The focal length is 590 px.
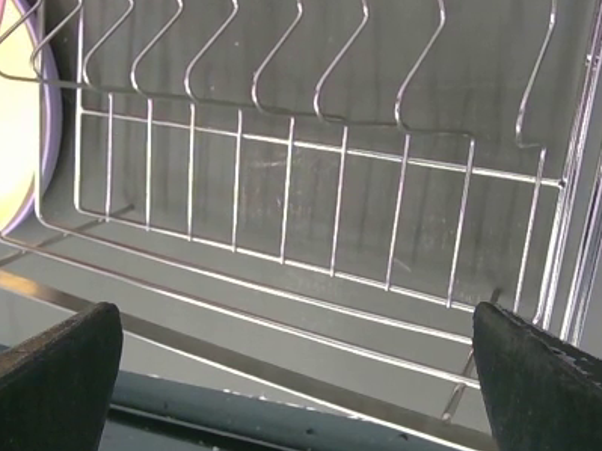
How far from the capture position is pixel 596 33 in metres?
0.251

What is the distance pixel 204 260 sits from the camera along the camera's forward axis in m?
0.365

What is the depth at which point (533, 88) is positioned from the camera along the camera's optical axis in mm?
267

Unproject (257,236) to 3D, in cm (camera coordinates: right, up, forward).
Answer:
(-2.5, -0.6, 34.5)

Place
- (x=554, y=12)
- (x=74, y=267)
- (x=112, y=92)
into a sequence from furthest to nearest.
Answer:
1. (x=74, y=267)
2. (x=112, y=92)
3. (x=554, y=12)

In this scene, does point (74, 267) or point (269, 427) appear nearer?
point (269, 427)

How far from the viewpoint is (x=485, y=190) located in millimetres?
283

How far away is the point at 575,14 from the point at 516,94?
0.133 ft

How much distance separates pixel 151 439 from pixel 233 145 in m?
0.215

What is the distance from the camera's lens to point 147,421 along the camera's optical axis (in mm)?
419

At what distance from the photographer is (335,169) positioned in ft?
1.038

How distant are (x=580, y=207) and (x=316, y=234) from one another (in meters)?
0.134

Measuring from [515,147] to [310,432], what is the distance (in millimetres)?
212

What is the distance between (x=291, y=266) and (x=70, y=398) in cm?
22.5

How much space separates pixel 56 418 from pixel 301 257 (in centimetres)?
22.9

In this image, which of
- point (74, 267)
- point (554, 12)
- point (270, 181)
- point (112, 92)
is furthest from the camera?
point (74, 267)

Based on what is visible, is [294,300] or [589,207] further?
[294,300]

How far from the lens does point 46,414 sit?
106 millimetres

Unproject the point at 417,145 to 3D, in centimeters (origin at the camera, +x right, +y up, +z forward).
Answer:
(5.8, 4.0, 29.5)

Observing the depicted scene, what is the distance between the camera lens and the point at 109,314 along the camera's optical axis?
14.0 cm

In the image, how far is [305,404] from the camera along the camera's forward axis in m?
0.347

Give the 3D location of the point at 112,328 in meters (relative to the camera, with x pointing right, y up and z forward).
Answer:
(-0.045, -0.025, 0.143)

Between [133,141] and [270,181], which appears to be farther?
[133,141]
